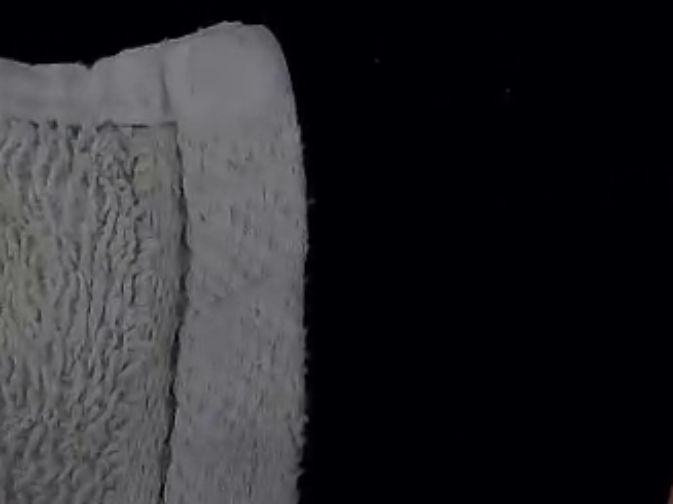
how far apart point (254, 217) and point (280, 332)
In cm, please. 1.5 centimetres
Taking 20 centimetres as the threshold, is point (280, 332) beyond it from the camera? no
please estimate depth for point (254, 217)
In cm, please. 13.6 centimetres
